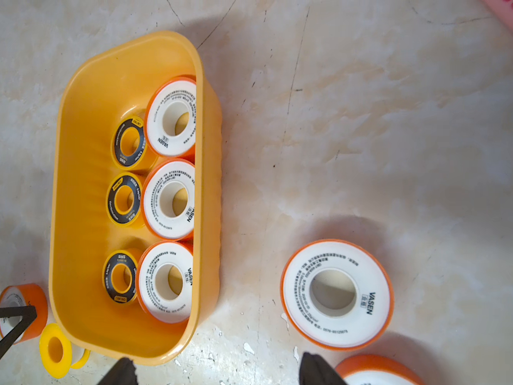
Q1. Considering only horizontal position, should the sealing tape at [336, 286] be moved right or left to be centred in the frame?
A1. left

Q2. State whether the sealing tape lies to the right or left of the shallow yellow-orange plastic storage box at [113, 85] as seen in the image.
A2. right

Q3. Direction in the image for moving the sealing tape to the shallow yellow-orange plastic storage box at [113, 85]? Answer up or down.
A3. up

